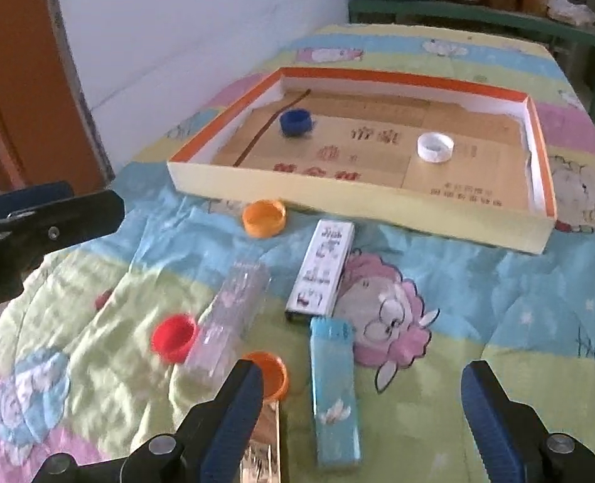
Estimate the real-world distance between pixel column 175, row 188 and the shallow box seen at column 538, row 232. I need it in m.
0.291
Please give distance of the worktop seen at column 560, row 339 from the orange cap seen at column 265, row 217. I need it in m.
0.213
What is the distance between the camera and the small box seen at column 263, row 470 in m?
0.144
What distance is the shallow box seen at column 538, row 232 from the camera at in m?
0.213
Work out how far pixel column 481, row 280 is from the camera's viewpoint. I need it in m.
0.216
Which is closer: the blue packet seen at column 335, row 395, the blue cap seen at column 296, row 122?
blue packet
